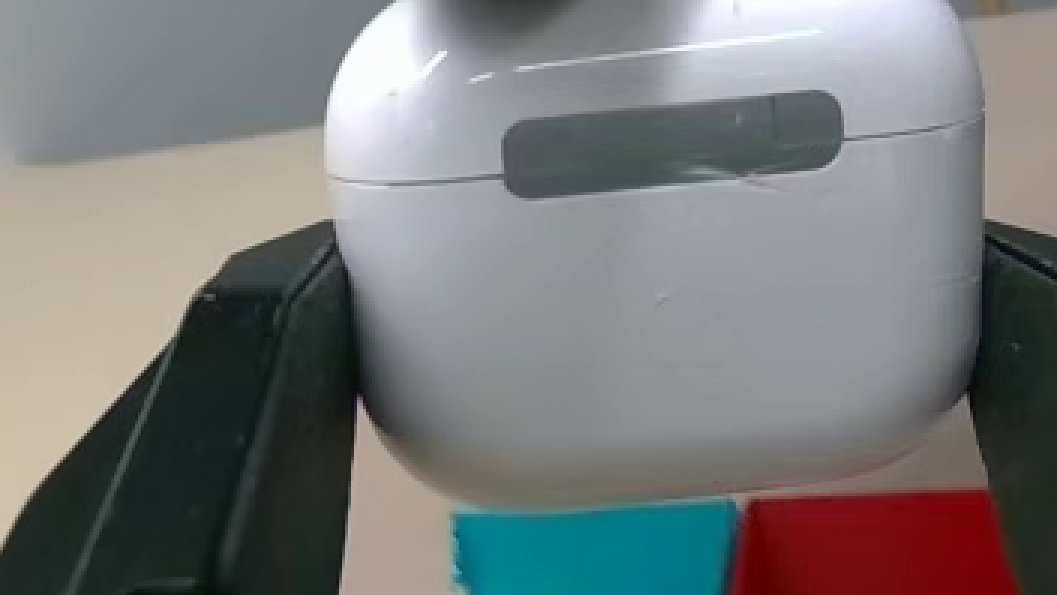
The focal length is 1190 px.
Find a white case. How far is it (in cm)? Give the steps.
Pixel: (659, 205)
Edge pixels: (346, 258), (979, 193)
Size in pixels = sqrt((979 - 346)**2 + (258 - 193)**2) = 636 px
Physical size ~ 4.8 cm
Depth = focal length * physical size / size in pixels = 1190 * 4.8 / 636 = 9.0 cm
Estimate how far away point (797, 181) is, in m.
0.087
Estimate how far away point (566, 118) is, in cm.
8.6
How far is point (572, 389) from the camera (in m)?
0.090
